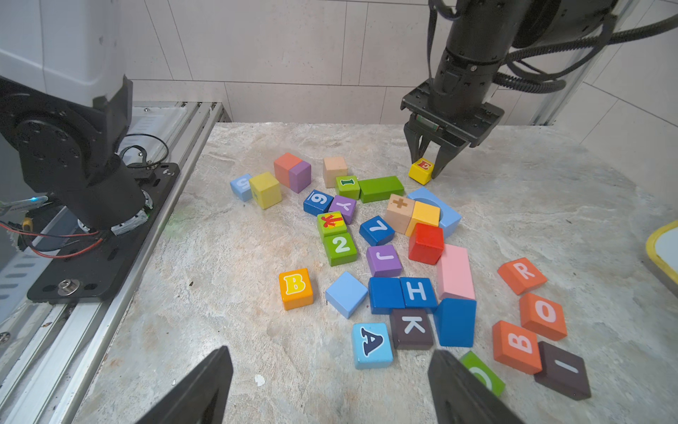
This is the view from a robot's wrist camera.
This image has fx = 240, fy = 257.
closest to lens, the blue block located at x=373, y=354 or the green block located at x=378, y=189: blue block
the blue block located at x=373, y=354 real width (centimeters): 3.1
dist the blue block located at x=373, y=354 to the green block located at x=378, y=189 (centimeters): 20.3
